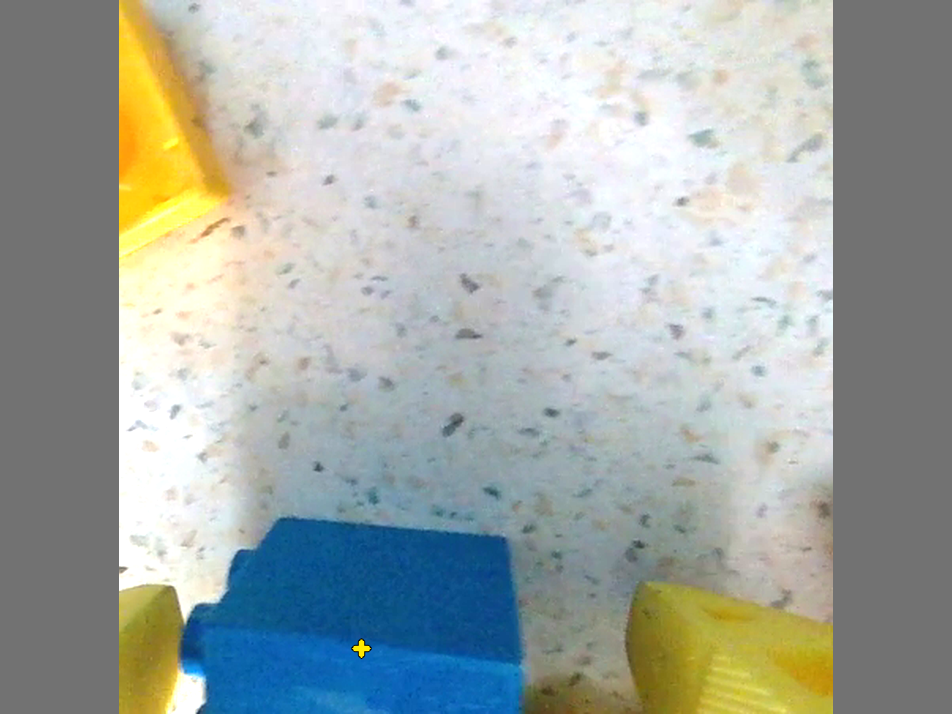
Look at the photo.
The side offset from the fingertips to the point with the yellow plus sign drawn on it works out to 0.005 m to the left.
